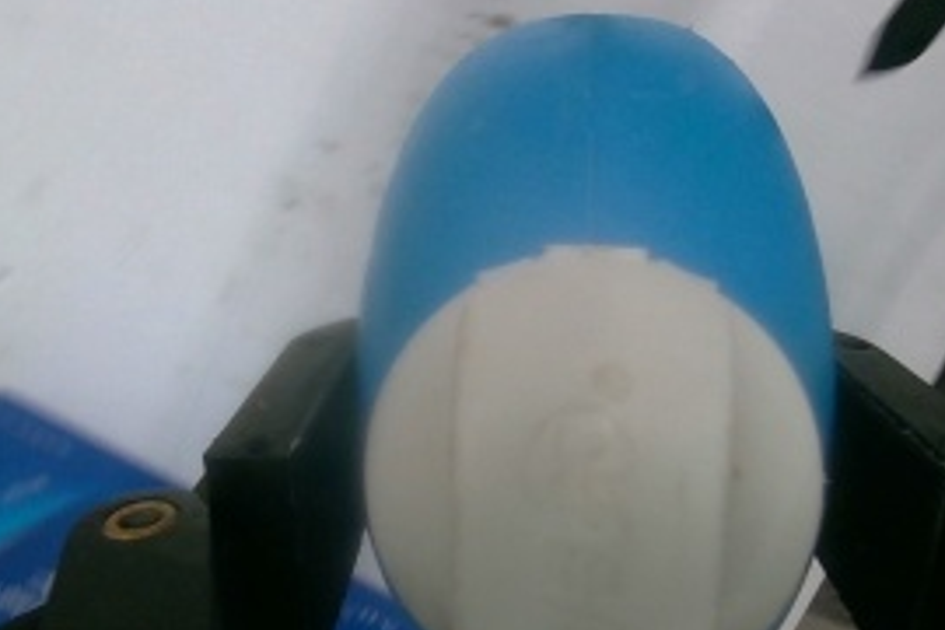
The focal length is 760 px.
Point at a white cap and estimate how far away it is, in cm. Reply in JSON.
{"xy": [596, 474], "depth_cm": 6.0}
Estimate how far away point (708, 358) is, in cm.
6.3
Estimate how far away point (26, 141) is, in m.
0.36
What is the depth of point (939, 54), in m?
0.32
